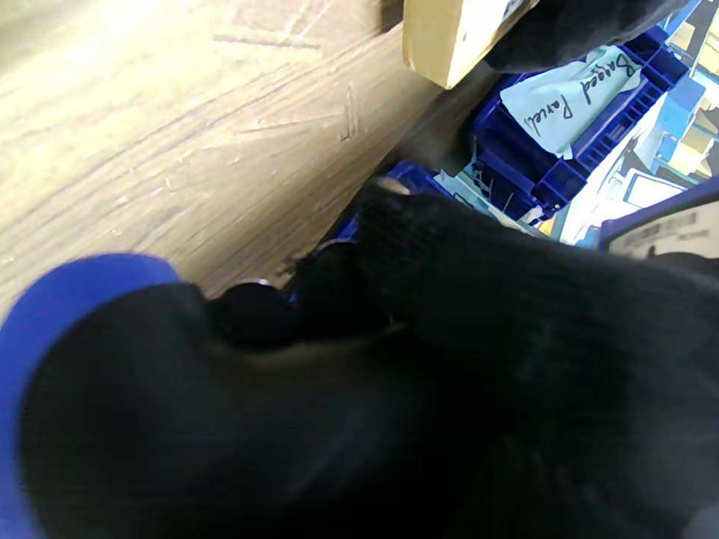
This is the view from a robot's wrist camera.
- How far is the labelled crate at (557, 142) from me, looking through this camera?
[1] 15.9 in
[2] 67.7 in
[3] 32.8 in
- 1
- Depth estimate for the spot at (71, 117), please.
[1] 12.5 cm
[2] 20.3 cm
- 1
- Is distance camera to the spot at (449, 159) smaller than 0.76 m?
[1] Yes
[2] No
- 1
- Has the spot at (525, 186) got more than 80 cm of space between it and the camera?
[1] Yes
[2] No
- 2
